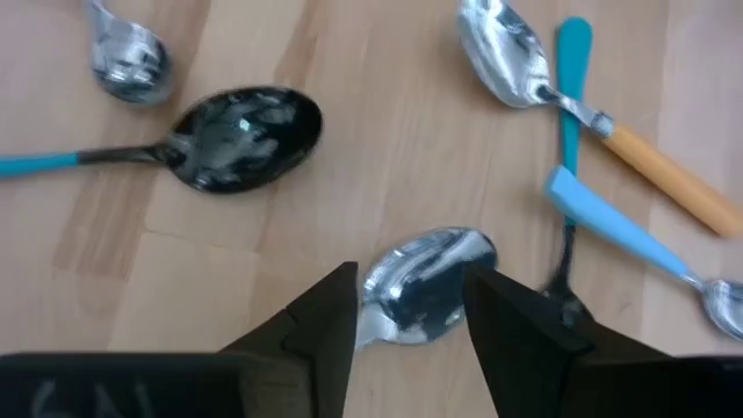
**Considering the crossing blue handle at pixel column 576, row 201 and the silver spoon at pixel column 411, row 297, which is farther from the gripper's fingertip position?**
crossing blue handle

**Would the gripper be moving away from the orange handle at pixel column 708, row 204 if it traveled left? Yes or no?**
Yes.

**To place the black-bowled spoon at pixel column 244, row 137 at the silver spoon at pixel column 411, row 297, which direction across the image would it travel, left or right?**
right

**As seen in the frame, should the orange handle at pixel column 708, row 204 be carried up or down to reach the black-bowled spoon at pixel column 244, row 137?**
up

